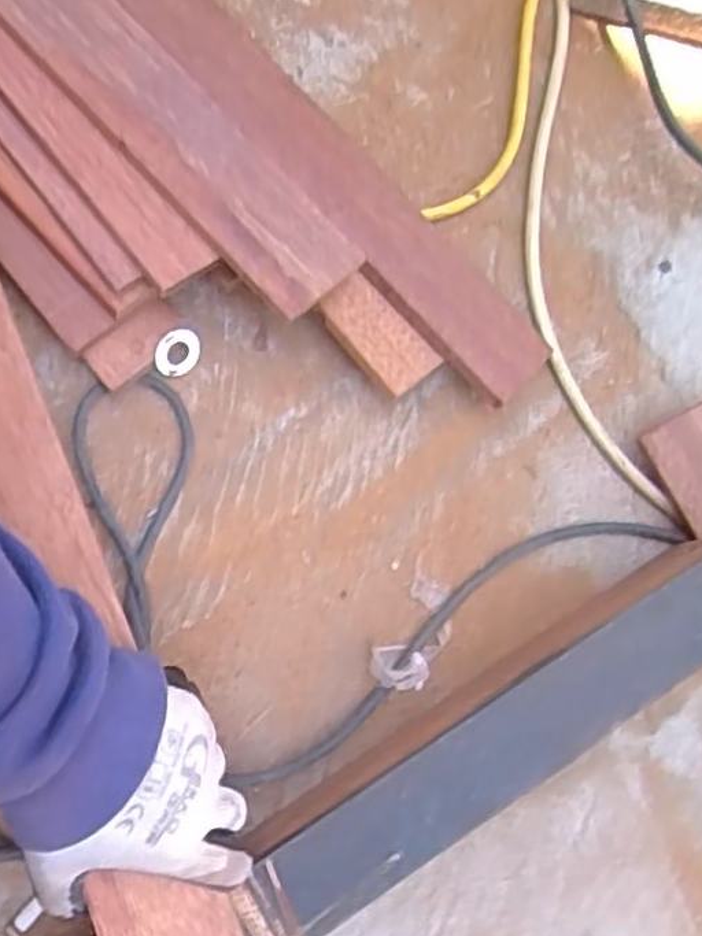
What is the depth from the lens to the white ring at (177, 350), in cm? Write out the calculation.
Opposite edges: (177, 328), (177, 378)
Actual size parallel to the image plane ≈ 3.2 cm
Size in the image = 378 - 328 = 50 px
Focal length ≈ 830 px
Distance = focal length · actual size / size in the image = 830 · 3.2 / 50 = 53.1 cm
